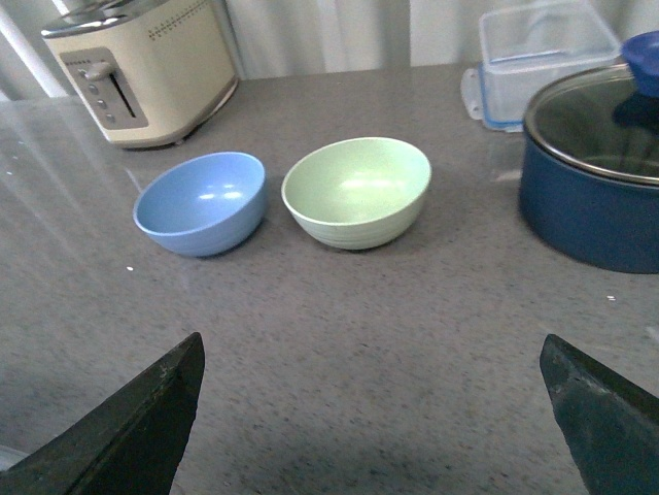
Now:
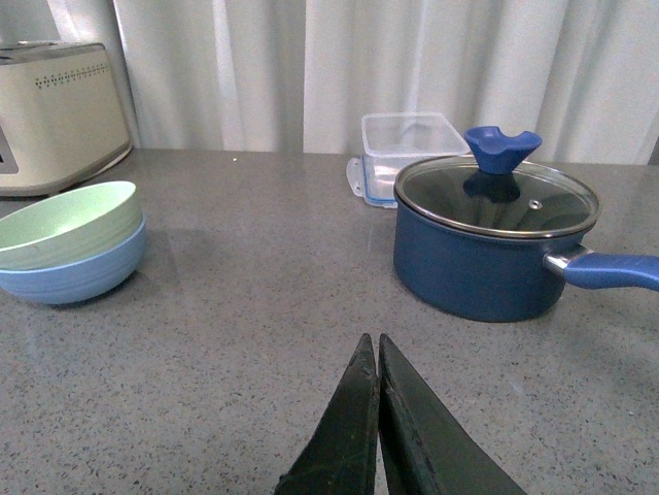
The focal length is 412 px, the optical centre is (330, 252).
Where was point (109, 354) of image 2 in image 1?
[249, 302]
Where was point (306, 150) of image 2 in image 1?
[414, 62]
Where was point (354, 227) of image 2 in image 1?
[472, 158]
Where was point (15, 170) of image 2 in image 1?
[146, 124]
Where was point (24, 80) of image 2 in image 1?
[140, 35]
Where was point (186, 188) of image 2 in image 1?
[295, 122]
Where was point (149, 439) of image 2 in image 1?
[292, 383]
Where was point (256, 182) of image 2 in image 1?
[363, 109]
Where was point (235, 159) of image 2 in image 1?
[339, 83]
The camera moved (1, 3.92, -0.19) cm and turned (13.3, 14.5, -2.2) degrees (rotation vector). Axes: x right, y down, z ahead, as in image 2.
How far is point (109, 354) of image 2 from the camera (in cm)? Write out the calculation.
Same point in image 1: (249, 302)
Lens distortion: small
Without the rotation = (249, 302) rotated by (-13.3, -14.5, 2.2) degrees = (119, 408)
Disparity in y = 408 - 354 = 54 px
Pixels from centre = 408 - 252 = 156 px
Depth = (focal length * move down - pixels from centre * move ahead) / disparity = (412 * 3.92 - 156 * (-0.19)) / 54 = (1615.04 - (-29.64)) / 54 = 1644.68 / 54 = 30.5 cm
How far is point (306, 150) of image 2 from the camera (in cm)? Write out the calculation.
Same point in image 1: (414, 62)
Lens distortion: small
Without the rotation = (414, 62) rotated by (-13.3, -14.5, 2.2) degrees = (311, 172)
Disparity in y = 172 - 150 = 22 px
Pixels from centre = 172 - 252 = -80 px
Depth = (focal length * move down - pixels from centre * move ahead) / disparity = (412 * 3.92 - (-80) * (-0.19)) / 22 = (1615.04 - 15.2) / 22 = 1599.84 / 22 = 72.7 cm
